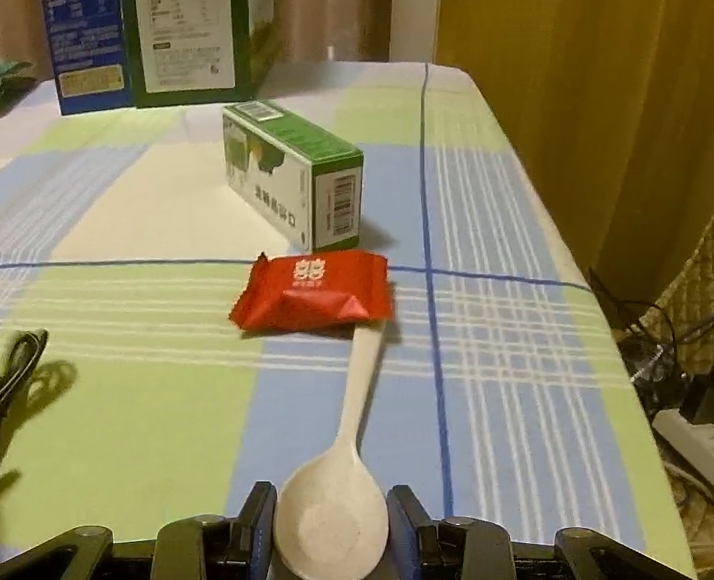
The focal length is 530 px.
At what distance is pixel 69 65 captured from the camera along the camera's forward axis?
0.480 metres

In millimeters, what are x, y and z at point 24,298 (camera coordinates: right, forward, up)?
(-184, 262, 1)

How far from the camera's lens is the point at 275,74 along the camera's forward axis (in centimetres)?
59.5

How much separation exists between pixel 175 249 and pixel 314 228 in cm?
8.4

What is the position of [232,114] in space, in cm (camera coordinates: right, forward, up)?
(-7.5, 31.9, 11.1)

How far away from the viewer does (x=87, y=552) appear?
2.82 inches

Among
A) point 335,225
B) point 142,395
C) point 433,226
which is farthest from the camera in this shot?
point 433,226

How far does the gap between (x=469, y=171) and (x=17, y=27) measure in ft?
5.307

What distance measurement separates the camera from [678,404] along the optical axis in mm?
591

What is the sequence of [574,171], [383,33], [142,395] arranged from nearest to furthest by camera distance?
1. [142,395]
2. [574,171]
3. [383,33]

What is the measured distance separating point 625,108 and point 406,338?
62.4 centimetres

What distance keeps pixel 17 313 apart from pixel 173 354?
0.105 meters

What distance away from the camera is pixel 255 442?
0.193 m

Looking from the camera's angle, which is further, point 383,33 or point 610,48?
point 383,33

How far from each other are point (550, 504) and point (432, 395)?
0.066 metres

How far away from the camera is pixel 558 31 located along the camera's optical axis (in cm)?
61.2

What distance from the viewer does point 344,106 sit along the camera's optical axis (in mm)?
500

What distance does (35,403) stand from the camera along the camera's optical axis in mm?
202

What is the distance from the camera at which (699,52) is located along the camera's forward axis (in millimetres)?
606

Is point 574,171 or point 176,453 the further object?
point 574,171

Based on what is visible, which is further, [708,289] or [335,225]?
[708,289]

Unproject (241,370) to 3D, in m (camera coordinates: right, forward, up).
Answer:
(-0.049, 0.224, -0.034)

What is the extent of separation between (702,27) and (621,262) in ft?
1.352
